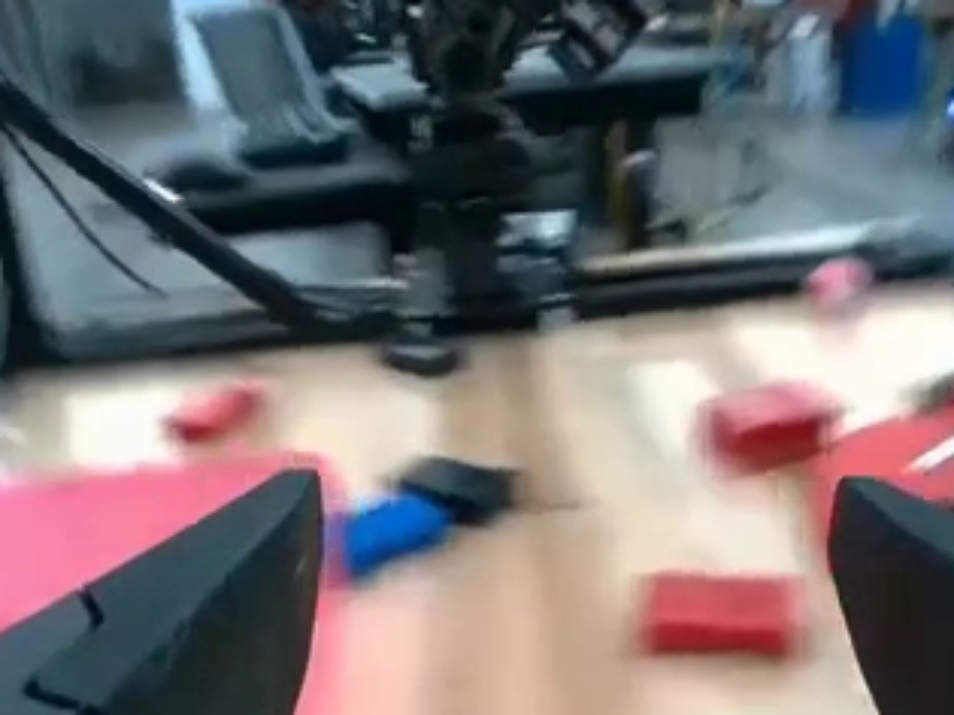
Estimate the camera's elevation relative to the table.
The camera is at 25.1 cm.

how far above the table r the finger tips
The tips are 19.4 cm up.

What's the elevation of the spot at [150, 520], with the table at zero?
It's 4.8 cm up.

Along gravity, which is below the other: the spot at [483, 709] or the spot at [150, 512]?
The spot at [483, 709] is lower.

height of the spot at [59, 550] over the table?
Its height is 3.5 cm.

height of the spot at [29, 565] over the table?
It's 2.9 cm up.

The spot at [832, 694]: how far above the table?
Its height is 0.0 cm.

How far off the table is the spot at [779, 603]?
It's 1.6 cm up.

